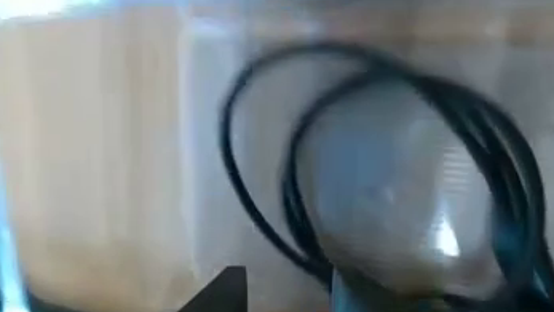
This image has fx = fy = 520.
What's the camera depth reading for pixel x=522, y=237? approximately 21.3 centimeters
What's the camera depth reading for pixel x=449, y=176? approximately 21.7 centimeters
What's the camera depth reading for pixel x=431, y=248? approximately 22.7 centimeters
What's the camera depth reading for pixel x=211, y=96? approximately 23.9 centimeters
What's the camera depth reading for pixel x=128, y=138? approximately 25.8 centimeters
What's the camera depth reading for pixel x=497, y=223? approximately 21.6 centimeters
